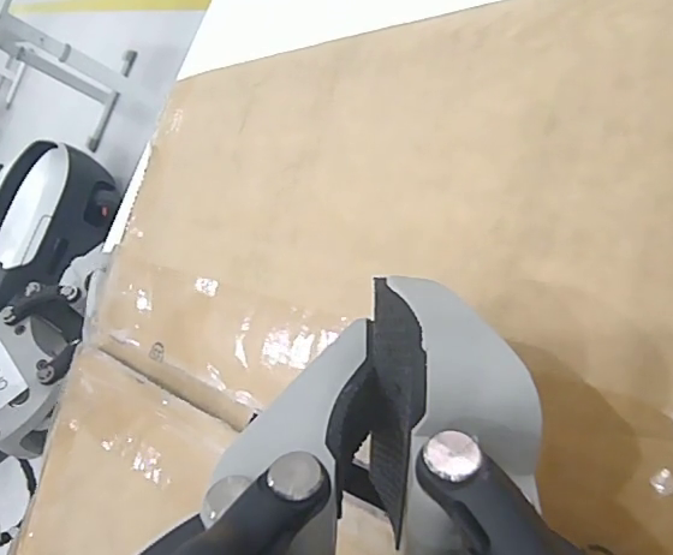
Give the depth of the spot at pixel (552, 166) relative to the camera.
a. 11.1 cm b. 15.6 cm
a. 11.1 cm

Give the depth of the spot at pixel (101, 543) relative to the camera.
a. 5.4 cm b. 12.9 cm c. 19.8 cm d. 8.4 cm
c. 19.8 cm

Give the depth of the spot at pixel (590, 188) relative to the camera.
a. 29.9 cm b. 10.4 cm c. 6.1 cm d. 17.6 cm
b. 10.4 cm

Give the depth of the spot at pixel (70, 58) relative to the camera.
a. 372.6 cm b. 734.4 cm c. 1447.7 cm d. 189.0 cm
d. 189.0 cm

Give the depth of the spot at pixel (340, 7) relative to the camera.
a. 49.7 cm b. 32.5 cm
a. 49.7 cm

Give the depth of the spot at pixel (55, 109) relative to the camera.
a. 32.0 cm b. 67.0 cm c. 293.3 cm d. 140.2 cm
c. 293.3 cm

